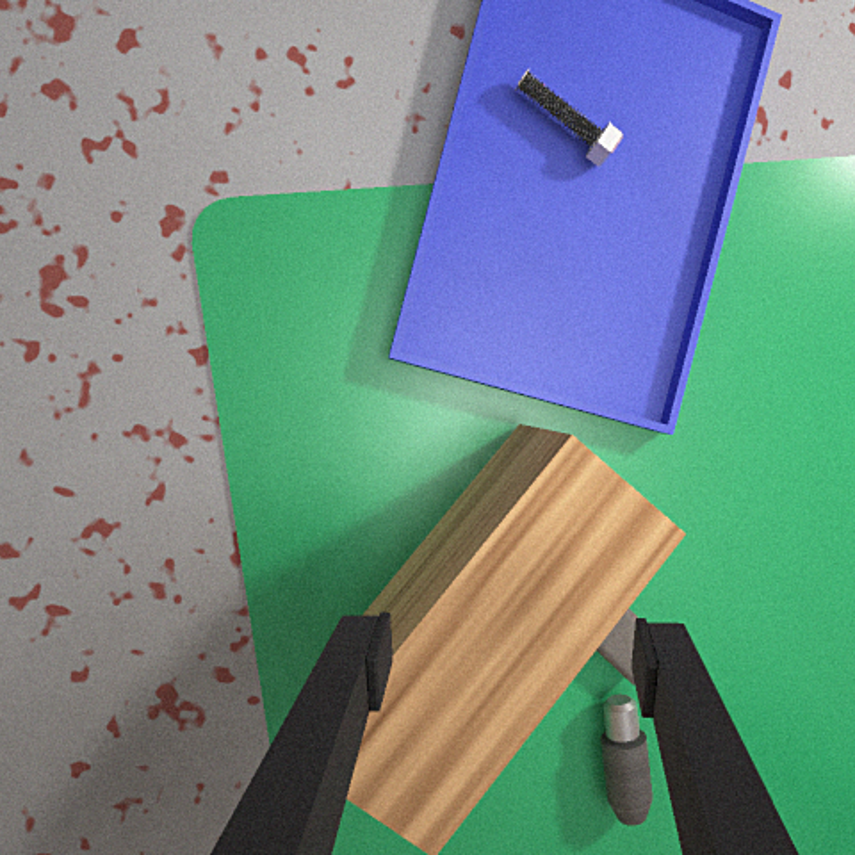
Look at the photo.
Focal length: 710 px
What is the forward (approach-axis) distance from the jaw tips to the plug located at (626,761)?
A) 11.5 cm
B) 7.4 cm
B
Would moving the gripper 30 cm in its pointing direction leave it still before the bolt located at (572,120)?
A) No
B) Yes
A
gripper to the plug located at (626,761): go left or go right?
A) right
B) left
A
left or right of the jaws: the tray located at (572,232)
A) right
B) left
A
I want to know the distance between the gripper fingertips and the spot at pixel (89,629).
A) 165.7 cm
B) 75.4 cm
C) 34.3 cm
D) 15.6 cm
D
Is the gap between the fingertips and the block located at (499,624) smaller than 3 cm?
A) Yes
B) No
B
